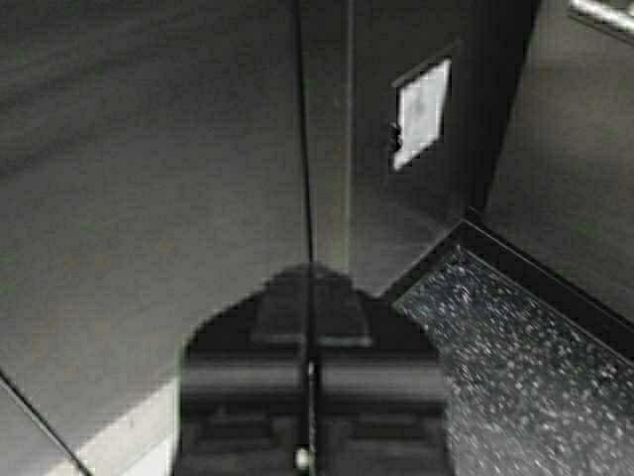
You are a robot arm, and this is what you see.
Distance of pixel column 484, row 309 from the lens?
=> The camera is separated from pixel column 484, row 309 by 1.238 m.
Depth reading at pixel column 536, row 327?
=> The picture puts pixel column 536, row 327 at a depth of 1.208 m.
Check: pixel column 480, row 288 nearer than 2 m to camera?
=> Yes.
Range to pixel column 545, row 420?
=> Pixel column 545, row 420 has a depth from the camera of 1.095 m.
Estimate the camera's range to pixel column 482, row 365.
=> From the viewpoint of this photo, pixel column 482, row 365 is 1.165 m away.
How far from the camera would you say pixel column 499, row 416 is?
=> Pixel column 499, row 416 is at a depth of 1.105 m.
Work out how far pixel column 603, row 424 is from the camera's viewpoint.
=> From the viewpoint of this photo, pixel column 603, row 424 is 1.084 m away.
